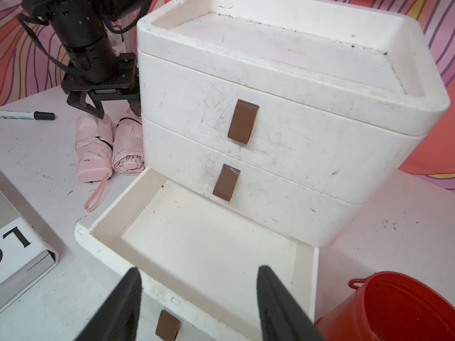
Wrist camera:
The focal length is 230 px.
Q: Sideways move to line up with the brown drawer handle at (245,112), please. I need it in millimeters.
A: Right by 40 mm
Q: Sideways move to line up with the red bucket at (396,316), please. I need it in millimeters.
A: Right by 199 mm
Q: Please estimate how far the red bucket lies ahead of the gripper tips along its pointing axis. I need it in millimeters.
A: About 78 mm
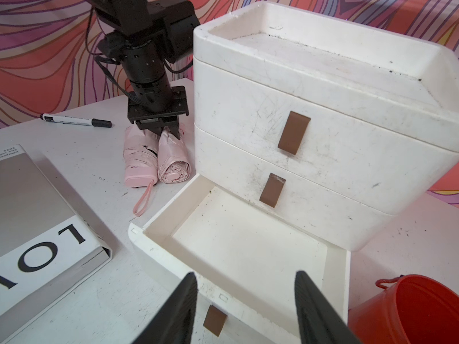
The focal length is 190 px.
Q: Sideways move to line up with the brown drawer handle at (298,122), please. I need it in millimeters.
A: Right by 48 mm
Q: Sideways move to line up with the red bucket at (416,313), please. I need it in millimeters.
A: Right by 197 mm
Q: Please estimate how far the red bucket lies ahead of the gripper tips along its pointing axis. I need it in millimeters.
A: About 72 mm
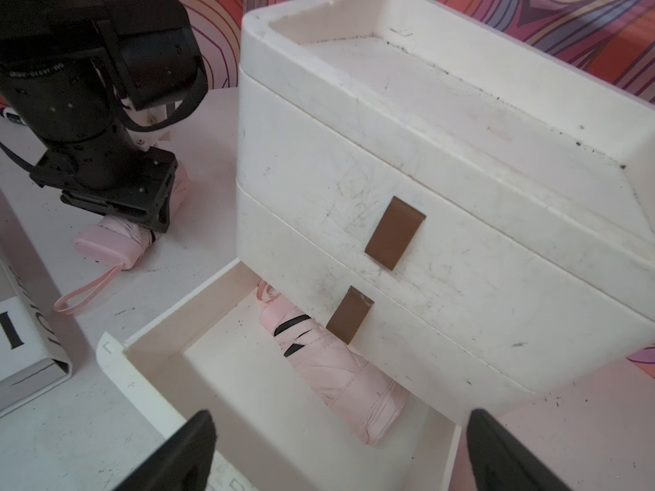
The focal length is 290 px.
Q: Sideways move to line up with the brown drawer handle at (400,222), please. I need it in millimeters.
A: Right by 29 mm
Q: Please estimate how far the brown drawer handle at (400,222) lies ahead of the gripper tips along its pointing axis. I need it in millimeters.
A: About 89 mm
